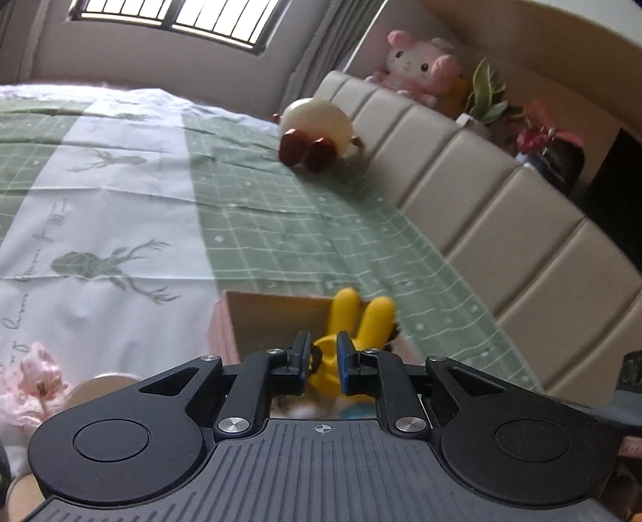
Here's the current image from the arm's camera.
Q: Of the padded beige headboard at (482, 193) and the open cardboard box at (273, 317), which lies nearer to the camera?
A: open cardboard box
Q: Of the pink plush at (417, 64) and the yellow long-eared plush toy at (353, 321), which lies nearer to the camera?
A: yellow long-eared plush toy
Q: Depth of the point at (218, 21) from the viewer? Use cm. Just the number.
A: 135.4
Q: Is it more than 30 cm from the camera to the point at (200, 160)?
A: Yes
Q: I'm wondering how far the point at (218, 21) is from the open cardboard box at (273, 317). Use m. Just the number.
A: 2.027
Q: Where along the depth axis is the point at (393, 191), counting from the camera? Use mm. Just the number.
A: 775
